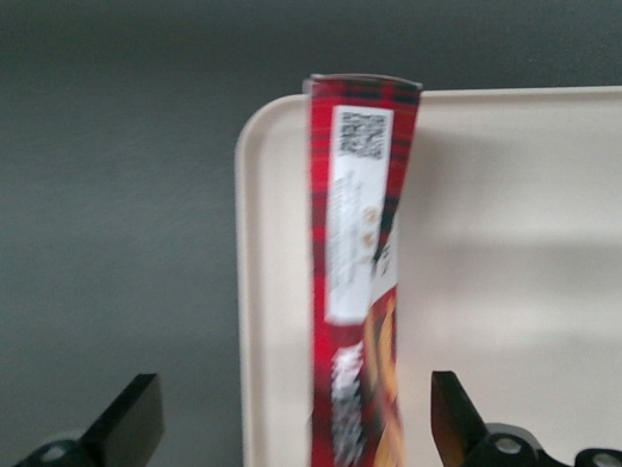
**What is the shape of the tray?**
Apparently rectangular, with a rounded corner

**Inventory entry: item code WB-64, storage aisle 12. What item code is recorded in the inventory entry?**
The recorded item code is WB-64.

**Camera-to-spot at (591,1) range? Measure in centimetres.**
24.0 cm

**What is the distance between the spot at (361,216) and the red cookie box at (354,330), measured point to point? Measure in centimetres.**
3.9 cm

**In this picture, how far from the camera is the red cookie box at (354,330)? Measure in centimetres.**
15.6 cm

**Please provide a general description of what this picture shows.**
A red plaid package with a white label and a printed code rests on a pale tray set on a dark surface, with two dark gripper fingers visible at the lower edge.

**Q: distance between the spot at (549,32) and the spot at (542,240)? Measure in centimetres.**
11.3 cm

